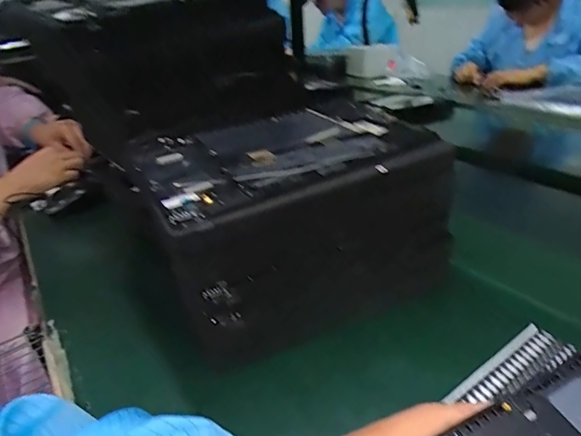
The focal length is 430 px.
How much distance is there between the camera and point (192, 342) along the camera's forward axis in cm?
33.6

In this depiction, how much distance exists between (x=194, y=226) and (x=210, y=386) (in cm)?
14.3

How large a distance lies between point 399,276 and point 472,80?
1219 mm

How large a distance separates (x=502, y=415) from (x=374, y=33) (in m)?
1.985

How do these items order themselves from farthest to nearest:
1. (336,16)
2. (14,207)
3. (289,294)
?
(336,16) > (14,207) > (289,294)

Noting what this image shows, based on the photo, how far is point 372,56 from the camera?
1524 mm

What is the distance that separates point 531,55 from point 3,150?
4.688ft

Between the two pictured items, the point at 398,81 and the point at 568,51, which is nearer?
the point at 568,51

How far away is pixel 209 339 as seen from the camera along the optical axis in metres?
0.335

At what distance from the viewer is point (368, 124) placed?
413mm

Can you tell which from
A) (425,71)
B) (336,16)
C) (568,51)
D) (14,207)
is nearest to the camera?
(14,207)

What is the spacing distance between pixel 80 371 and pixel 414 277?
30.5 cm

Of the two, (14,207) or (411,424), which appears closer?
(411,424)

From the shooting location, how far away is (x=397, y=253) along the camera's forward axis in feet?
1.248

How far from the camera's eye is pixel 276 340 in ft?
1.190

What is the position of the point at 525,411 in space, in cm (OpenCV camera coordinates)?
(8.4, 6.9, 15.5)

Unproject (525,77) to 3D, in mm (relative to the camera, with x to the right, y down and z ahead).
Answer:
(691, -414, 1275)

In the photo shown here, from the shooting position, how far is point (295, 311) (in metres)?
0.362

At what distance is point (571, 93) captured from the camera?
1094mm

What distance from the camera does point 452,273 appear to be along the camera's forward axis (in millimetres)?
434

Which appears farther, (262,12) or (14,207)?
(14,207)

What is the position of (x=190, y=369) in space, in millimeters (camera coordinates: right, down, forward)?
(-78, 119, 339)

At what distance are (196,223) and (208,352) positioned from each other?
11.3cm
